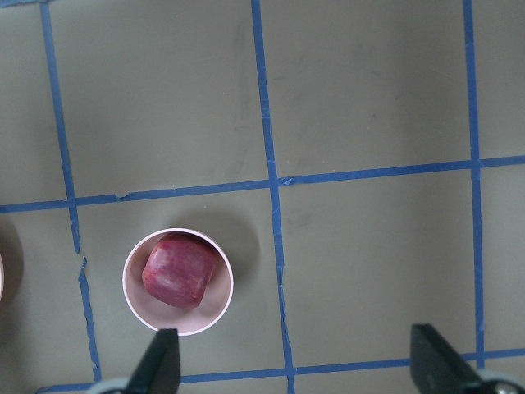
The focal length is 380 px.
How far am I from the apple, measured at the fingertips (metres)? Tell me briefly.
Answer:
Straight-line range from the fingertips to the apple: 0.272 m.
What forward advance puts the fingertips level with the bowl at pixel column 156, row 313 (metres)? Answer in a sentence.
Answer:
The approach-axis offset between the TCP and the bowl at pixel column 156, row 313 is 0.263 m.
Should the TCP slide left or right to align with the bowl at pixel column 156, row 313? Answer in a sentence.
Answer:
Relative to my fingers, the bowl at pixel column 156, row 313 is on my left.
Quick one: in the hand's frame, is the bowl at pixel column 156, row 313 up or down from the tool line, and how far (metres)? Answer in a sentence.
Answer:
The up/down move of the end effector in its own frame that lines it up with the bowl at pixel column 156, row 313 is 0.102 m down.
